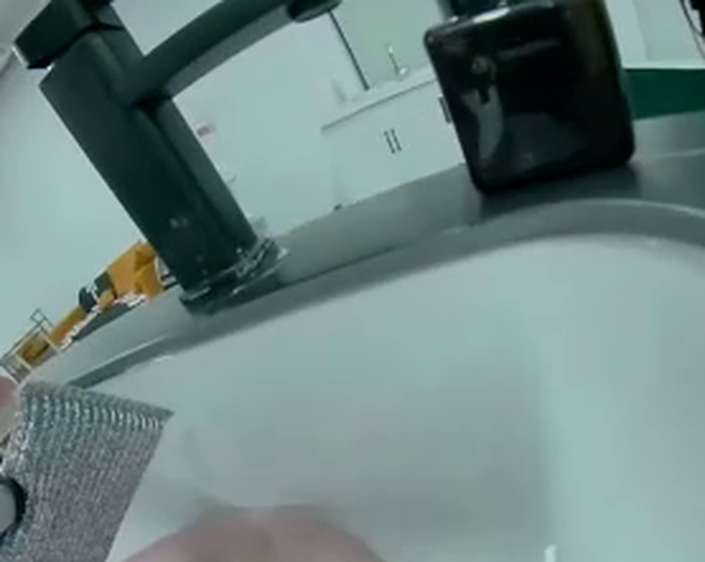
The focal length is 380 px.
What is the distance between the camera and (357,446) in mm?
183

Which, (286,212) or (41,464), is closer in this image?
(41,464)

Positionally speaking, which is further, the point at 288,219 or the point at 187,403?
the point at 288,219

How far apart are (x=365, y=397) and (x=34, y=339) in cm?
428.1

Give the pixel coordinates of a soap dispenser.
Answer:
(525,82)

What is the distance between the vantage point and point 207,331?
197 millimetres

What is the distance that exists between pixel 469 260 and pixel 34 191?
4.135 meters

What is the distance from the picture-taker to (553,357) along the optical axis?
142mm

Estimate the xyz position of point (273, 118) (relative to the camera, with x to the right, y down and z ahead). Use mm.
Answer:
(-504, -1112, 2660)

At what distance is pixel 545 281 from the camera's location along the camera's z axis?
5.66 inches

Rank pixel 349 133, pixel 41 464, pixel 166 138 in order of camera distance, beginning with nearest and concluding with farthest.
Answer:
pixel 41 464 < pixel 166 138 < pixel 349 133

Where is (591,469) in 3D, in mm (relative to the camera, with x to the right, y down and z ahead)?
(91, 62, 119)

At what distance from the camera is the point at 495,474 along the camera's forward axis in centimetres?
15.0

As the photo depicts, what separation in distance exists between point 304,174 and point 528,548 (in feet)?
9.290

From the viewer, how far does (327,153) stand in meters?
2.728

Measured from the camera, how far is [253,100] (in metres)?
2.622

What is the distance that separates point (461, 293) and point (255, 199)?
2.905 m

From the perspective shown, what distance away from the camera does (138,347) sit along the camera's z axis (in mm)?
215
